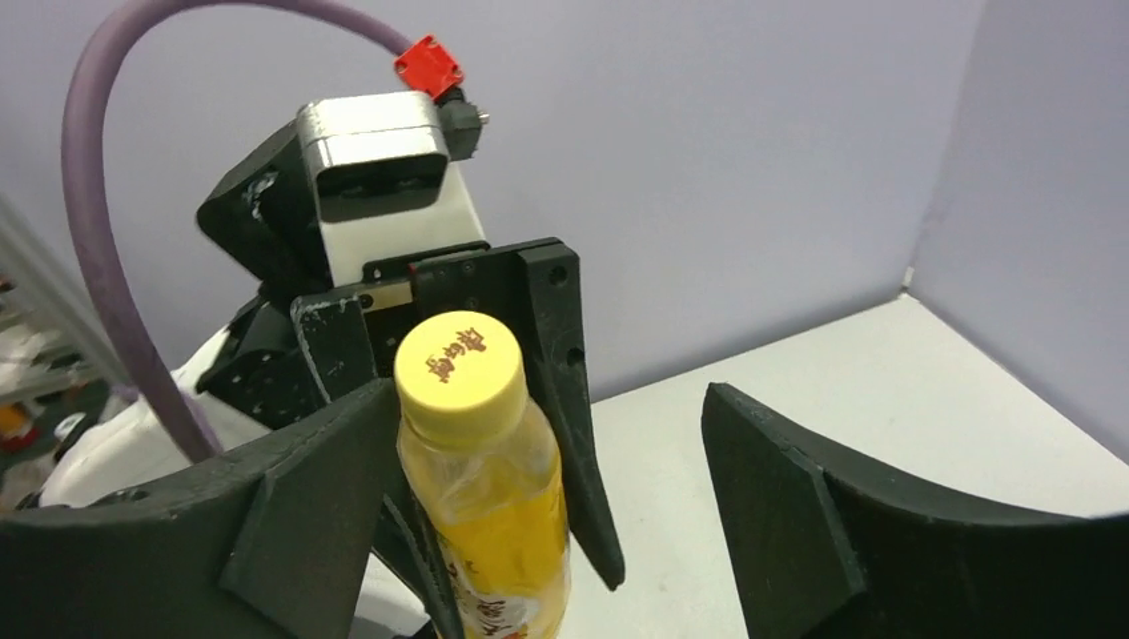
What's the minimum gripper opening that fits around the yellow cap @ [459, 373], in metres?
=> 0.029
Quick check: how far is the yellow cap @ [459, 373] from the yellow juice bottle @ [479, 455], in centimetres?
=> 2.3
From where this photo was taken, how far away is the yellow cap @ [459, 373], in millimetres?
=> 131
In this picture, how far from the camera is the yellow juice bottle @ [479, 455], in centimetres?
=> 14.0
